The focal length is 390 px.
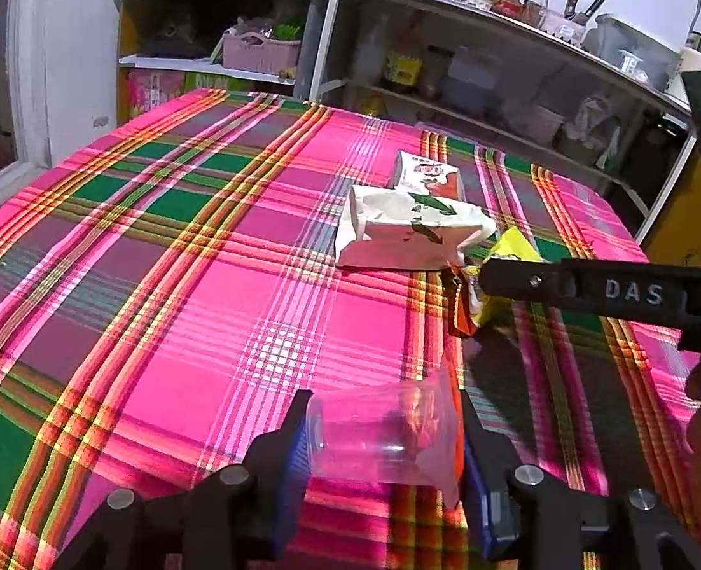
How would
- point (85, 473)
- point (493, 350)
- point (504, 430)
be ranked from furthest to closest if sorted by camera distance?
point (493, 350), point (504, 430), point (85, 473)

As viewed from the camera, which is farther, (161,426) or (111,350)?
(111,350)

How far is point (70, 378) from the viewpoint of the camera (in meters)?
0.137

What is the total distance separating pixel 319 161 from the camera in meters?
0.339

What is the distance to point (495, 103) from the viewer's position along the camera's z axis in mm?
1105

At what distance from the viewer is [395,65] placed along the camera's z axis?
3.641 ft

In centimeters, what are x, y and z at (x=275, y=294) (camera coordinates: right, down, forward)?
(-4.0, 0.5, 20.3)

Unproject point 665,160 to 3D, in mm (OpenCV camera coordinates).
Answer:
(1041, -434, 945)

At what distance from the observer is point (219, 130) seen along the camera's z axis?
362mm

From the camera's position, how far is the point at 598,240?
341mm

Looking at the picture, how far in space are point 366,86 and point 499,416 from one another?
122.8 centimetres

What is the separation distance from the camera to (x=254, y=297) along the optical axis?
198mm

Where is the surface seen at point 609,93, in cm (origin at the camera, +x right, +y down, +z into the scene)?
(75.9, -58.7, 87.9)

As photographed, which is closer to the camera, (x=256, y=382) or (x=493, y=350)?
(x=256, y=382)

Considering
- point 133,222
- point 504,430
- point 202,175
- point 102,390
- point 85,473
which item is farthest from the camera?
point 202,175

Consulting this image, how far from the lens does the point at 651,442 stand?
0.528 feet

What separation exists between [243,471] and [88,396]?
0.106 m

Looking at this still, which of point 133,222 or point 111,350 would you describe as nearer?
point 111,350

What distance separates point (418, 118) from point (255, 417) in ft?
4.169

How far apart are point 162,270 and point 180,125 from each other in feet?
0.787

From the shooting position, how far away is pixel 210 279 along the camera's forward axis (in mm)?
201

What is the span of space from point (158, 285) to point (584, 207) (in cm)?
44.8

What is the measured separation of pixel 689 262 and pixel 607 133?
1.758 feet
